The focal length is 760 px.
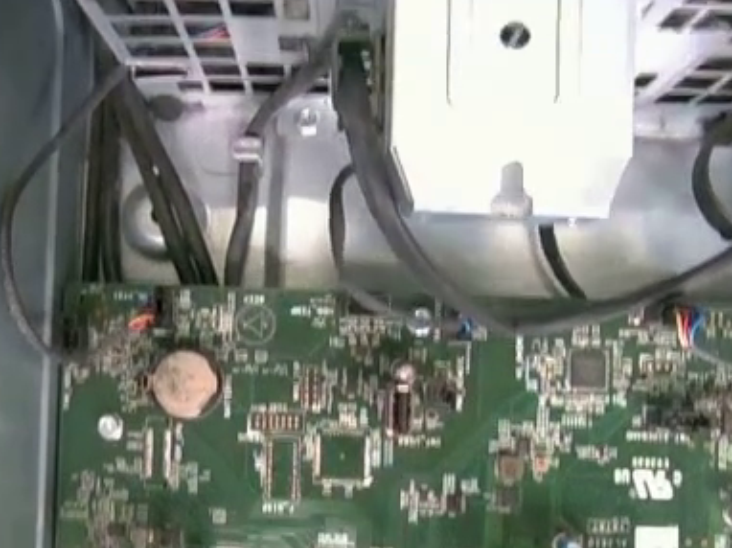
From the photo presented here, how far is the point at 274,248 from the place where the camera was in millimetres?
249

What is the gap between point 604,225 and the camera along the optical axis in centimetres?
25.5

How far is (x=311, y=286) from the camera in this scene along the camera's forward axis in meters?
0.247

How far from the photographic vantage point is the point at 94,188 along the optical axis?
0.808ft

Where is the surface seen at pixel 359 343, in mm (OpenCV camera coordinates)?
(-2, 22, 233)

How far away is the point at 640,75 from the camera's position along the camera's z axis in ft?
0.755

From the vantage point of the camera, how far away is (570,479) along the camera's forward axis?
231 mm

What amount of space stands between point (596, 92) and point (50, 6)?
0.523ft

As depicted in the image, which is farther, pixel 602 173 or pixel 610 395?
pixel 610 395

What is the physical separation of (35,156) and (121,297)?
1.90 inches

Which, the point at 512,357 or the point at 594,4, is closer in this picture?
the point at 594,4

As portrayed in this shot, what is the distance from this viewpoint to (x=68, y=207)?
23.7 cm

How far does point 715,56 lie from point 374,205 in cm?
11.0

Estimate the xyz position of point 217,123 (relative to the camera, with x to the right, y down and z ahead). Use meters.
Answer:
(-0.050, -0.050, 0.256)

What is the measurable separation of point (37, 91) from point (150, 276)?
6.6cm

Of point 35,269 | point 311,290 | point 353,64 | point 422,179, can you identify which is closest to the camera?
point 422,179

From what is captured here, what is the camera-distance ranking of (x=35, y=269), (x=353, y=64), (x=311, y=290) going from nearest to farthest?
(x=353, y=64)
(x=35, y=269)
(x=311, y=290)

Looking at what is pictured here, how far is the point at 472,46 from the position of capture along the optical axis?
6.27 inches

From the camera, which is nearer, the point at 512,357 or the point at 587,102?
the point at 587,102

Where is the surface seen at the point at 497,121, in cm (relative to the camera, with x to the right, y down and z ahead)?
(2.6, -3.0, 15.8)

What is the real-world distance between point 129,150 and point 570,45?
0.150 m

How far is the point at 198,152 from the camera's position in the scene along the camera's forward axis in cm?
25.5

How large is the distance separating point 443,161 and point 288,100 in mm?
97
